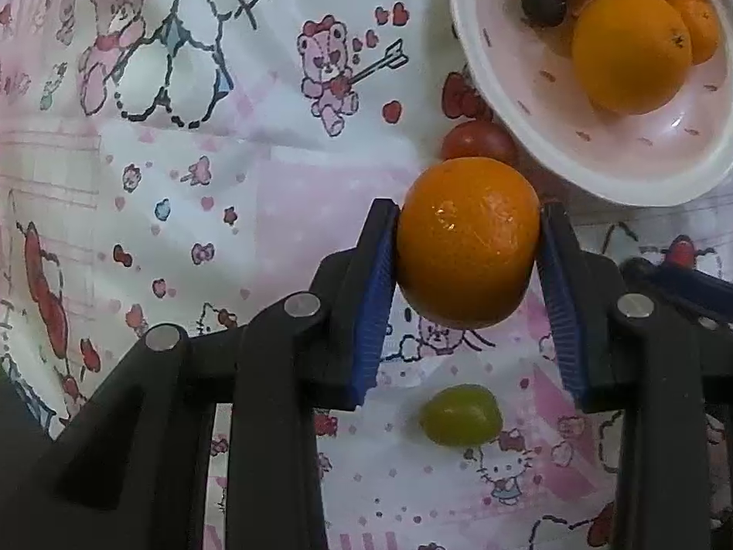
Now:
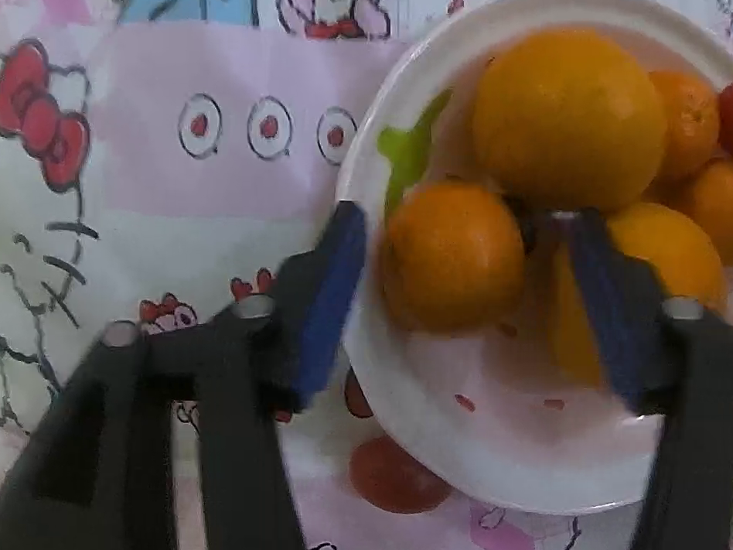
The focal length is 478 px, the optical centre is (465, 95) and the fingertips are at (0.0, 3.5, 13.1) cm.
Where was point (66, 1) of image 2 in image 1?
out of view
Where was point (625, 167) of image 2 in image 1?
out of view
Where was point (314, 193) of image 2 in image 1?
out of view
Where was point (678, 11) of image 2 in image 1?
out of view
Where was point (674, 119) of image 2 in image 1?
out of view
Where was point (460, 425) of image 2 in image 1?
[523, 117]
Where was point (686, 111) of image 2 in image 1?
out of view
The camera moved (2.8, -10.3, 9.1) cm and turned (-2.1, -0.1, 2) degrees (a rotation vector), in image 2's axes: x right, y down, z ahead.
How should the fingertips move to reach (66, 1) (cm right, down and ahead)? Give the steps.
Match in image 1: out of view, so can't triangulate
Depth ≈ 11.7 cm
Right of the camera ≈ -13.5 cm
Down from the camera ≈ -3.2 cm
From the fingertips = (right, down, depth) − fingertips = (-13.5, -3.2, 11.7) − (0.0, 3.5, 13.1) = (-13.5, -6.7, -1.4) cm
Between the fingers? no
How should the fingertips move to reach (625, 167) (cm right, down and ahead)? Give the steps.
Match in image 1: out of view, so can't triangulate
Depth ≈ 13.1 cm
Right of the camera ≈ 4.6 cm
Down from the camera ≈ 2.1 cm
From the fingertips = (right, down, depth) − fingertips = (4.6, 2.1, 13.1) − (0.0, 3.5, 13.1) = (4.6, -1.4, 0.0) cm
Between the fingers? maybe
